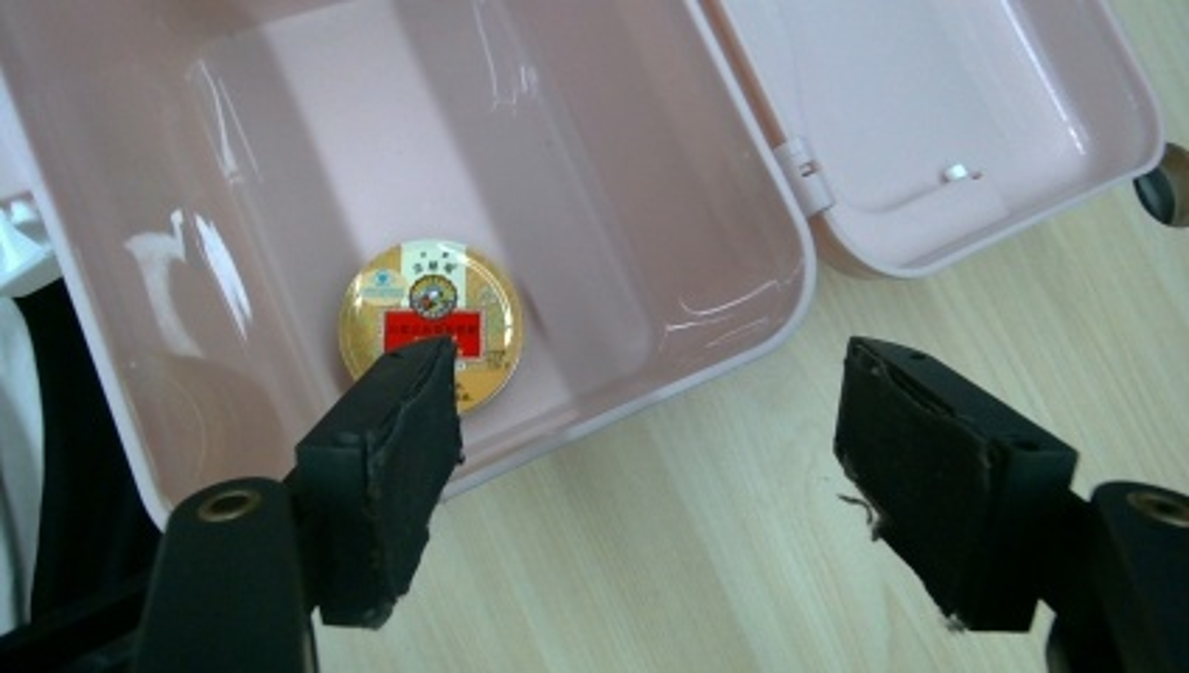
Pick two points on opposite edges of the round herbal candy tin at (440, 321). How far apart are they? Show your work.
Real size ≈ 6.9 cm
Edge pixels: (346, 291), (520, 346)
Size in pixels = sqrt((520 - 346)^2 + (346 - 291)^2) = 182 px
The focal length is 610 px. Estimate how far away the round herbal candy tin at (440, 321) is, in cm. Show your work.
Distance from the camera = focal length * real size / size in pixels = 610 * 6.9 / 182 = 23.1 cm
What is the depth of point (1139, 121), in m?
0.215
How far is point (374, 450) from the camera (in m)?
0.068
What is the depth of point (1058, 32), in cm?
22.5
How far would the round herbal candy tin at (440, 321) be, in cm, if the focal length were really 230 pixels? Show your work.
Distance from the camera = focal length * real size / size in pixels = 230 * 6.9 / 182 = 8.7 cm
